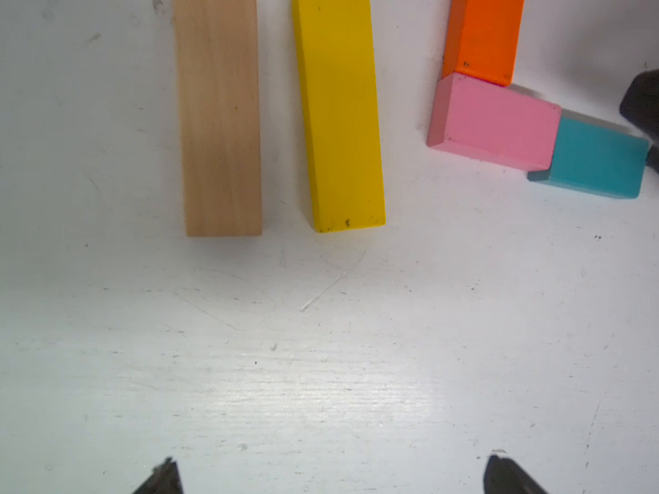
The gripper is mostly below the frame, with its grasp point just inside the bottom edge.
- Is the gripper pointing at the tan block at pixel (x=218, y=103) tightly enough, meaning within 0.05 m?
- No
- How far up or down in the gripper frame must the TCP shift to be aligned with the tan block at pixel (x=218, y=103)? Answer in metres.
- Up by 0.077 m
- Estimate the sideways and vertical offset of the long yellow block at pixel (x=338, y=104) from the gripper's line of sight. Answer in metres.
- Left by 0.001 m / up by 0.076 m
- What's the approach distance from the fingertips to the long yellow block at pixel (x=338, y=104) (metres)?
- Approximately 0.098 m
